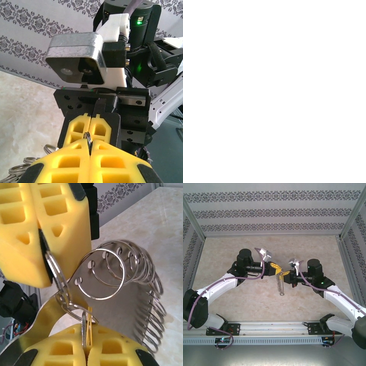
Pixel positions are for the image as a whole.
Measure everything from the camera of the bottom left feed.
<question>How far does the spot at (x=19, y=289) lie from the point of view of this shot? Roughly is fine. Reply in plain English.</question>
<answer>Depth: 17 inches.</answer>
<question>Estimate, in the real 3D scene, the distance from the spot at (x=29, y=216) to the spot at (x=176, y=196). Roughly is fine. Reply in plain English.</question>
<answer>Roughly 27 inches in a straight line.</answer>
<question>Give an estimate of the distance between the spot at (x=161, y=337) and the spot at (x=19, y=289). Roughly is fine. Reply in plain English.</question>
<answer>It comes to 15 inches.</answer>
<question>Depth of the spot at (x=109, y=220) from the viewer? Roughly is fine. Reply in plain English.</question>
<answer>30 inches.</answer>
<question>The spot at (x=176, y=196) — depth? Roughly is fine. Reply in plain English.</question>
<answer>The depth is 23 inches.</answer>
